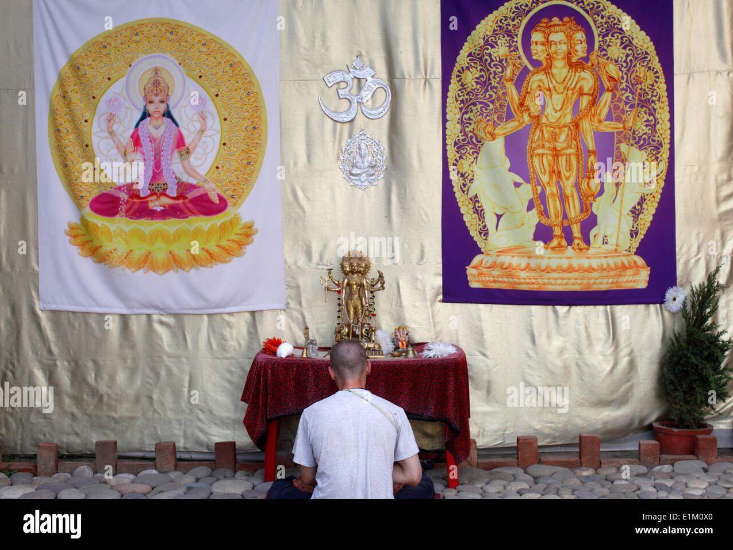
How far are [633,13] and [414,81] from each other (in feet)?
5.87

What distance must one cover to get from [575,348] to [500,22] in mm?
2600

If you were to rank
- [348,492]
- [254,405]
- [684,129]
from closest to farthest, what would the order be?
[348,492], [254,405], [684,129]

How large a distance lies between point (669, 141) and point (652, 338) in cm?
155

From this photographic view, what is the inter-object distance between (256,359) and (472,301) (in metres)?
1.74

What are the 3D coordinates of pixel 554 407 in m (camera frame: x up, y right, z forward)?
(-1.03, 1.47, 5.09)

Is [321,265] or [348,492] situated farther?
[321,265]

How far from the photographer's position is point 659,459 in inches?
185

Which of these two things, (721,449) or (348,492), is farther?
(721,449)

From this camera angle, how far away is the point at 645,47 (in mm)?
5081

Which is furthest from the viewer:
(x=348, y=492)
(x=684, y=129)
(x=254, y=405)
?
(x=684, y=129)

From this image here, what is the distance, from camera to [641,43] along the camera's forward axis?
16.7 feet

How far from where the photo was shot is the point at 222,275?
5038mm

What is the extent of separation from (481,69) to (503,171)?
0.80 metres

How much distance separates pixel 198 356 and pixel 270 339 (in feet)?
2.43

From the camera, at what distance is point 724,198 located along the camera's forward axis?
5.17 meters

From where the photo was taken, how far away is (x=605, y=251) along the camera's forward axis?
199 inches

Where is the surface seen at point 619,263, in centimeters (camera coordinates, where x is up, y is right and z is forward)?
(9, 196, 506)

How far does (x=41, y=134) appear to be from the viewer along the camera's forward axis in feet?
16.7

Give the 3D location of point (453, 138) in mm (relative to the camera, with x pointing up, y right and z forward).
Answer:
(1056, 674, 5065)

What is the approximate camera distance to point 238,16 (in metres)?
5.01

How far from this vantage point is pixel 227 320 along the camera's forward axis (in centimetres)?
510
